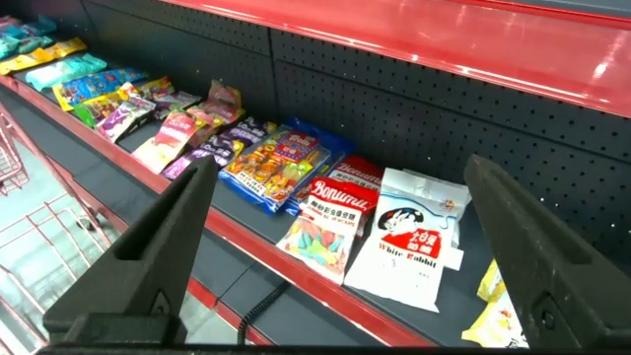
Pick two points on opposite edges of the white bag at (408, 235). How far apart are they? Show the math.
Actual size ≈ 21.3 cm
Edges: (390, 298), (425, 177)
Size in pixels = √((425 − 390)² + (298 − 177)²) = 126 px
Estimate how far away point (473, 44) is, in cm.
18.2
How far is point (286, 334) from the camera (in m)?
0.847
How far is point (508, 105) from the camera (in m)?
0.489
